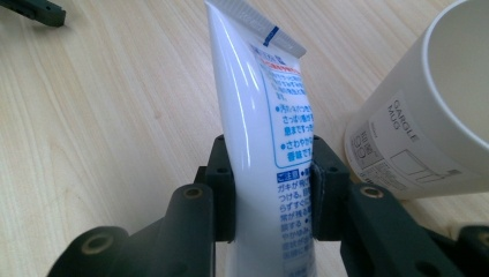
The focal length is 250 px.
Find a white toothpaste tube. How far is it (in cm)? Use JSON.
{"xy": [260, 115], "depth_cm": 7.8}
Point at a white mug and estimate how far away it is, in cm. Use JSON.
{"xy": [421, 115], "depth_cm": 9.3}
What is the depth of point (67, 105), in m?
0.203
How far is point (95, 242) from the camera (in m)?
0.057
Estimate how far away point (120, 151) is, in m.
0.186
